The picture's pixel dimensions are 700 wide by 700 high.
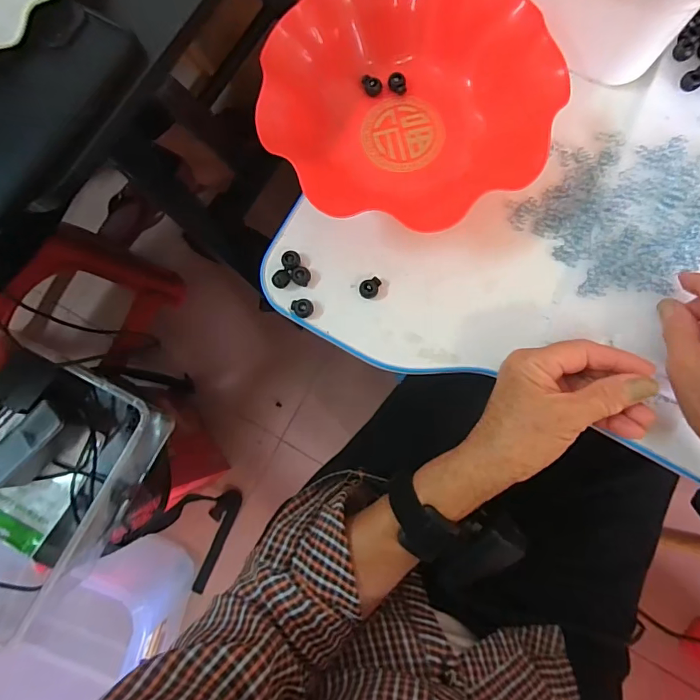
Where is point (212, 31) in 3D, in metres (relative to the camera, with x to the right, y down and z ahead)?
(-0.143, -0.333, 0.454)

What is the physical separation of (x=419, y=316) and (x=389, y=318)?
0.025 metres

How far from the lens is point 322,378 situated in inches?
40.23

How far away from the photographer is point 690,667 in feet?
2.741

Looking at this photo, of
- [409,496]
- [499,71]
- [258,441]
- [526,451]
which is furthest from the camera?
[258,441]

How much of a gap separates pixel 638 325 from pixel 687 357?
0.196 ft

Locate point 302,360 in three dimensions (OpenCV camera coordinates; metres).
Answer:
(-0.106, 0.020, 1.025)

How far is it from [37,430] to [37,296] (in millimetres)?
513

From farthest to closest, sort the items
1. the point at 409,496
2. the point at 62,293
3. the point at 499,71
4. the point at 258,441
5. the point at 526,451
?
the point at 62,293
the point at 258,441
the point at 499,71
the point at 409,496
the point at 526,451

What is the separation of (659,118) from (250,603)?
49.9 centimetres

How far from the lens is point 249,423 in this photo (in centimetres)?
102.6

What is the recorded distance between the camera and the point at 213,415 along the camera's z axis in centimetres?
102.8

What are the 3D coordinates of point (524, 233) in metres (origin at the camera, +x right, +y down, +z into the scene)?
(0.147, -0.098, 0.366)

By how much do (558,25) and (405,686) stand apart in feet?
1.682

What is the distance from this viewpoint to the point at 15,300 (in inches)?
25.93

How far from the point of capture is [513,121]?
0.361 meters

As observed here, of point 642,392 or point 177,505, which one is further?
point 177,505

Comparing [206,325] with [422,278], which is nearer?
[422,278]

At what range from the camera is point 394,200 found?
1.173 ft

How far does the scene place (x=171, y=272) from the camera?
3.429ft

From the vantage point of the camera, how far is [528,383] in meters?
0.297

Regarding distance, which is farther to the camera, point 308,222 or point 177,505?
point 177,505

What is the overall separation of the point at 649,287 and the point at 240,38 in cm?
48.0
